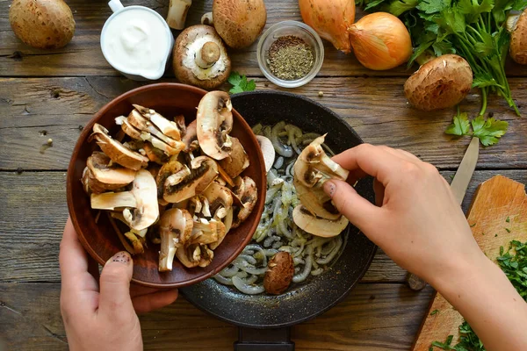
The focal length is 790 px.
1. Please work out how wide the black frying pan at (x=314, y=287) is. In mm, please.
250
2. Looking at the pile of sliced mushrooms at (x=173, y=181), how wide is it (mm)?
155
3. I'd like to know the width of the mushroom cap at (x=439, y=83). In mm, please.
70
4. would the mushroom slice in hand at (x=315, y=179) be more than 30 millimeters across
yes
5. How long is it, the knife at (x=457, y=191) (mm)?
172
